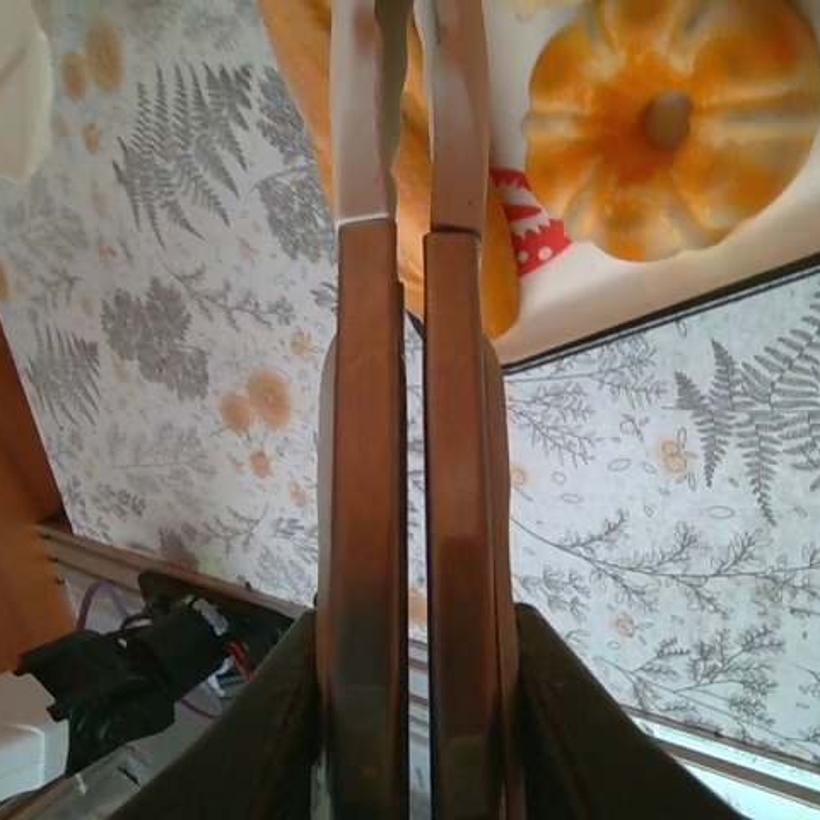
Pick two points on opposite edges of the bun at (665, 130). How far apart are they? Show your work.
Physical size ~ 8.6 cm
Edges: (523, 130), (815, 130)
Size in the image = 815 - 523 = 292 px
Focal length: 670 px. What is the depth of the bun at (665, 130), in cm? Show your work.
Distance = focal length * physical size / size in the image = 670 * 8.6 / 292 = 19.7 cm
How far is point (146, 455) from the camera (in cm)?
55.4
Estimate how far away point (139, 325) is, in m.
0.495
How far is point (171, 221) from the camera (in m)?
0.429
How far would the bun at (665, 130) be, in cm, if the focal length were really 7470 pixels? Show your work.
Distance = focal length * physical size / size in the image = 7470 * 8.6 / 292 = 220.0 cm
